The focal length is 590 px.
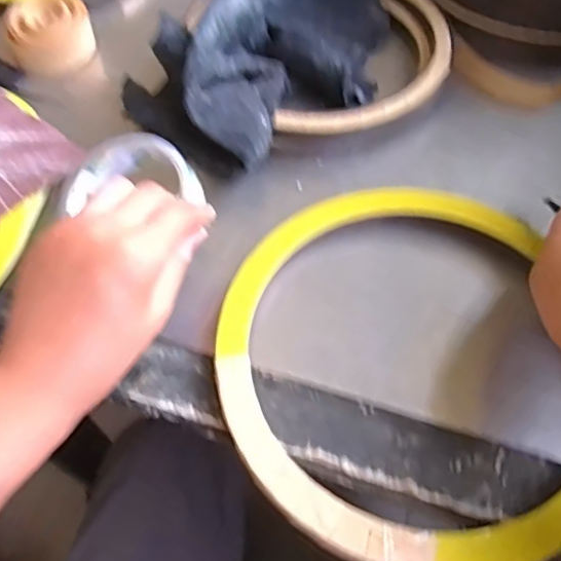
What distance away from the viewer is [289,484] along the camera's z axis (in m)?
0.30

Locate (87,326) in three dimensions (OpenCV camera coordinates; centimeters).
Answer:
(-9.2, 2.1, 28.4)

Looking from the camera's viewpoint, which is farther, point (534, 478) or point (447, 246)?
point (447, 246)

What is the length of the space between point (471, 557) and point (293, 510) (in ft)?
0.28

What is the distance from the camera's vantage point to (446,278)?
0.39 metres

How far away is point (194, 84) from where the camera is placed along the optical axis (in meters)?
0.38

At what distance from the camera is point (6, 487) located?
11.19 inches

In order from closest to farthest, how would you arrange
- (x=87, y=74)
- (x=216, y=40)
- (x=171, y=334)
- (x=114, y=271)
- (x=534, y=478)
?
(x=114, y=271), (x=534, y=478), (x=171, y=334), (x=216, y=40), (x=87, y=74)

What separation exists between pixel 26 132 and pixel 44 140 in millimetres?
19

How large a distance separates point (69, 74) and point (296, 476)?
391mm

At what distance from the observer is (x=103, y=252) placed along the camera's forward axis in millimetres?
286

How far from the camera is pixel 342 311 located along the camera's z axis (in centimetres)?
38.5

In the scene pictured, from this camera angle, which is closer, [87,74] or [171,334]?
[171,334]

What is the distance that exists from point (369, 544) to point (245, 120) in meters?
0.27

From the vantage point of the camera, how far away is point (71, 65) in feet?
1.65

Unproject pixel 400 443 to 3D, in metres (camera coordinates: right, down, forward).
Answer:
(0.065, 0.087, 0.333)

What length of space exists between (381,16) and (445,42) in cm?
7.8

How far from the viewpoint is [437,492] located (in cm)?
31.7

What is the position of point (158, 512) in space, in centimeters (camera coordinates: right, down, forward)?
(-10.2, 19.0, 50.7)

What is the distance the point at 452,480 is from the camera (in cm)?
32.0

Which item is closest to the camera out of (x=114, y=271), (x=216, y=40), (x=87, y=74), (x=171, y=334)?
(x=114, y=271)

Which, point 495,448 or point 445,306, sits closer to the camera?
point 495,448

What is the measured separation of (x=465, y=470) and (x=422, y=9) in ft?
1.22
